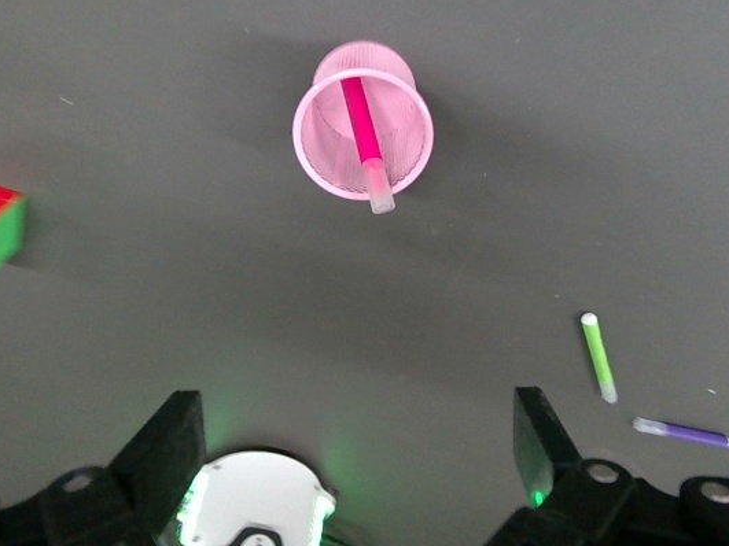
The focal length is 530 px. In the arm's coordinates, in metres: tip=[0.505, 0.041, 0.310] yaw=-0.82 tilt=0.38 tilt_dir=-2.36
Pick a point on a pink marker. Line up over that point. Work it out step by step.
Pink marker: at (382, 202)
Where the gripper would land: (372, 187)
Offset right in the image ≈ 0.006 m
Offset up in the image ≈ -0.008 m
Image right, in the arm's axes = (cos(yaw), sin(yaw)) = (cos(-0.82), sin(-0.82)) = (0.682, -0.731)
Image up, in the arm's axes = (-sin(yaw), cos(yaw)) = (0.731, 0.682)
Move = offset right · image right + offset up · image up = 0.006 · (0.682, -0.731) + (-0.008) · (0.731, 0.682) = (-0.002, -0.010) m
New position = tip + move = (0.505, 0.041) + (-0.002, -0.010) = (0.503, 0.031) m
Distance to move = √((-0.002)² + (-0.010)²) = 0.010 m
Lined up already (within 0.02 m)? 0.010 < 0.02, so yes
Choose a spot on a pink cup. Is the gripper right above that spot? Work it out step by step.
Pink cup: at (324, 140)
Where the gripper would land: (372, 187)
Offset right in the image ≈ -0.037 m
Offset up in the image ≈ 0.006 m
Image right, in the arm's axes = (cos(yaw), sin(yaw)) = (cos(-0.82), sin(-0.82)) = (0.682, -0.731)
Image up, in the arm's axes = (-sin(yaw), cos(yaw)) = (0.731, 0.682)
Move = offset right · image right + offset up · image up = -0.037 · (0.682, -0.731) + 0.006 · (0.731, 0.682) = (-0.021, 0.031) m
New position = tip + move = (0.505, 0.041) + (-0.021, 0.031) = (0.484, 0.072) m
Distance to move = √((-0.021)² + 0.031²) = 0.037 m
Lined up (within 0.02 m)? 0.037 ≥ 0.02, so no
